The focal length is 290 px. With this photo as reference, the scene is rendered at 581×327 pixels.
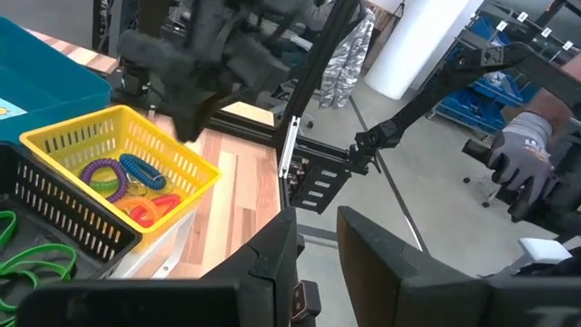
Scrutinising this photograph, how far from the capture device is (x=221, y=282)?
0.04 m

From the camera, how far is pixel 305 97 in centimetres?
70.0

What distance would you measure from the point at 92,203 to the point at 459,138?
5517 mm

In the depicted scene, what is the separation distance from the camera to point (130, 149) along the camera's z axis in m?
0.36

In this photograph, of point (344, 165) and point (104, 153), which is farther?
point (344, 165)

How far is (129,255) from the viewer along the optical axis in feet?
0.82

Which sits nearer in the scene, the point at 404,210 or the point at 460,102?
the point at 404,210

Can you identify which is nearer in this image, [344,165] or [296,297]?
[296,297]

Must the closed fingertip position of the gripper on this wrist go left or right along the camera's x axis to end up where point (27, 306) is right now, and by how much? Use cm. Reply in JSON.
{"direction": "left", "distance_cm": 4.1}

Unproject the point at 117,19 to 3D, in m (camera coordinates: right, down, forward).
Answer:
(-1.094, -0.918, 1.817)

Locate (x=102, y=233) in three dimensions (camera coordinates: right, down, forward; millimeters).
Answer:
(-167, 59, 255)

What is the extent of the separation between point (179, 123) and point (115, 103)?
1.410ft

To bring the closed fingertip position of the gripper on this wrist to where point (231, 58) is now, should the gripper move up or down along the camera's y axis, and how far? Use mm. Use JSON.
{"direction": "up", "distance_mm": 126}

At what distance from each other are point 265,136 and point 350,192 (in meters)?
1.79

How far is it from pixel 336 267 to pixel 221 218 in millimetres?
1395

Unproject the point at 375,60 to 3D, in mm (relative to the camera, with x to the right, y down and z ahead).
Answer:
(1402, -1796, 4964)

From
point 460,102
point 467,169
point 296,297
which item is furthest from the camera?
point 460,102

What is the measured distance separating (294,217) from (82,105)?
1.095 ft

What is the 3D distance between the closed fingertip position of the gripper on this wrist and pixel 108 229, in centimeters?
22.3

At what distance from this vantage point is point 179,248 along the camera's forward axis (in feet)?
1.48

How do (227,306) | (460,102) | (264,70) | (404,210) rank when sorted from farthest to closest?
1. (460,102)
2. (404,210)
3. (264,70)
4. (227,306)

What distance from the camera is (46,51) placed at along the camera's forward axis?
0.36 metres

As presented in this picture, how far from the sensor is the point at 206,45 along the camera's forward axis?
284mm

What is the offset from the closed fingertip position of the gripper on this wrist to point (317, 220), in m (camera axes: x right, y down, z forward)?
(0.160, 0.352, 1.922)

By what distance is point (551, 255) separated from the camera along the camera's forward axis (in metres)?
1.09

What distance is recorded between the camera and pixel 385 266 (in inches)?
2.50

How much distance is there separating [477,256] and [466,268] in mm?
285
